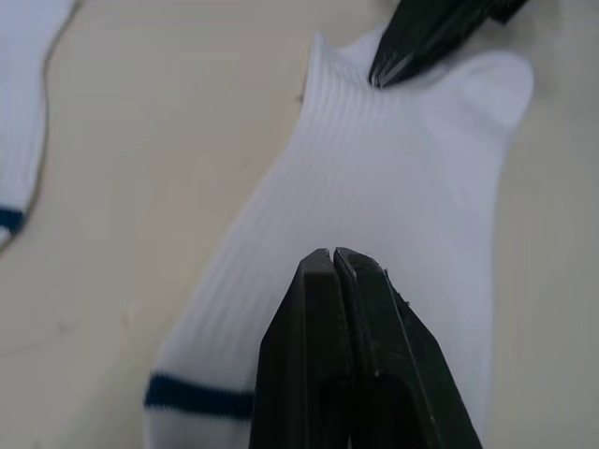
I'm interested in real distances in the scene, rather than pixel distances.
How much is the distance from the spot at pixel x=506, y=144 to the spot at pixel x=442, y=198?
45 mm.

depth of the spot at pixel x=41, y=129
150 mm.

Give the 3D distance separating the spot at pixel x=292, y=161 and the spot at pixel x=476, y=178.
69 mm.

